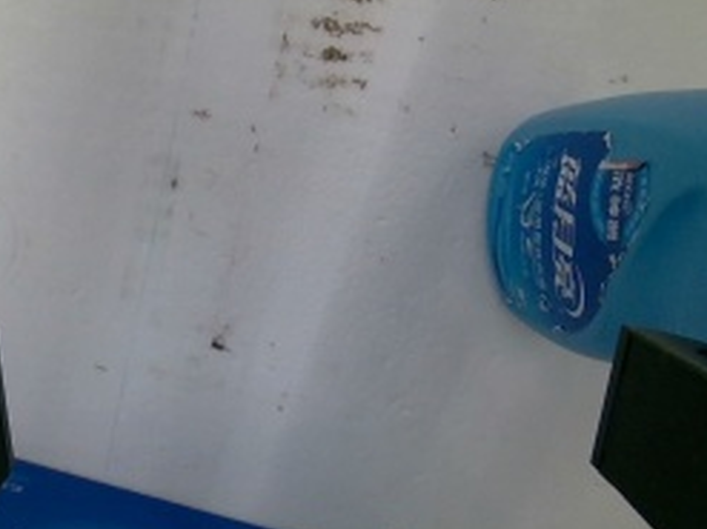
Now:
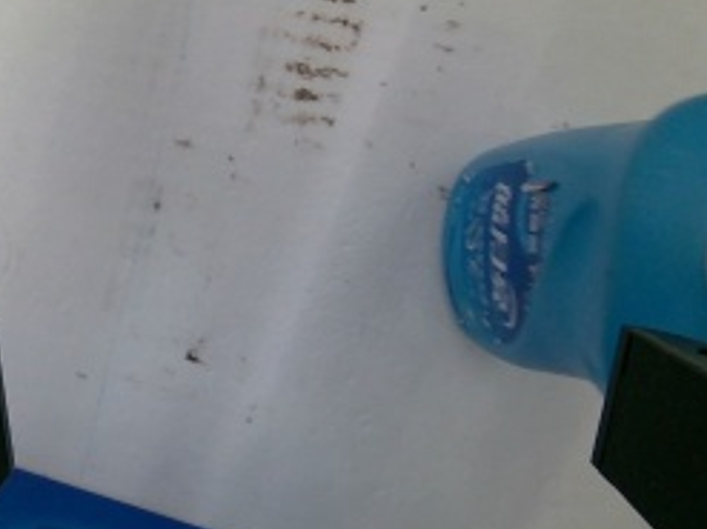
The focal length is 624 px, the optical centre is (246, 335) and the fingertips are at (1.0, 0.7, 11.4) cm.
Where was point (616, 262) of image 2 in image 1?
out of view
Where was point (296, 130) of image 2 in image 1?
[324, 94]
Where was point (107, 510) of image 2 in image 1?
[136, 507]
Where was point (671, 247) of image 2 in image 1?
out of view
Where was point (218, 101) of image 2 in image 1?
[238, 65]
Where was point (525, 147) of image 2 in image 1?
[595, 113]
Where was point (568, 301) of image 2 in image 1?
[662, 300]
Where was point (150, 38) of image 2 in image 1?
out of view
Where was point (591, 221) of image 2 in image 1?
[700, 213]
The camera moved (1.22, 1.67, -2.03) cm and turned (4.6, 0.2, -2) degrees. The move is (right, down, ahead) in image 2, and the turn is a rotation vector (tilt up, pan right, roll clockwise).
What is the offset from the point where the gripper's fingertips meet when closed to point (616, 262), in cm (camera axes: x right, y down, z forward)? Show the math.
Same point in image 1: out of view, so can't triangulate
Depth by eye ~ 13.9 cm
Right of the camera = (x - centre x) * depth / focal length = (616 - 246) * 13.9 / 624 = 8.2 cm
Down from the camera = (y - centre y) * depth / focal length = (262 - 335) * 13.9 / 624 = -1.6 cm
Offset = (right, down, depth) - fingertips = (8.2, -1.6, 13.9) - (1.0, 0.7, 11.4) = (7.2, -2.3, 2.5) cm
Would the fingertips close on that exact spot? no
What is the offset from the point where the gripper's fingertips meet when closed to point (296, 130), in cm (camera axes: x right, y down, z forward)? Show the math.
Same point in image 1: (324, 94)
Lens distortion: small
Without the rotation = (324, 94) rotated by (-4.6, -0.2, 2) degrees = (327, 153)
Disparity in x = 327 - 296 = 31 px
Pixels from centre = 327 - 246 = 81 px
Depth = (focal length * move right - pixels from centre * move ahead) / disparity = (624 * 1.22 - 81 * (-2.03)) / 31 = (761.28 - (-164.43)) / 31 = 925.71 / 31 = 29.9 cm
Right of the camera = (x - centre x) * depth / focal length = (296 - 246) * 29.9 / 624 = 2.4 cm
Down from the camera = (y - centre y) * depth / focal length = (130 - 335) * 29.9 / 624 = -9.8 cm
Offset = (right, down, depth) - fingertips = (2.4, -9.8, 29.9) - (1.0, 0.7, 11.4) = (1.4, -10.5, 18.5) cm
Would the fingertips close on that exact spot? no
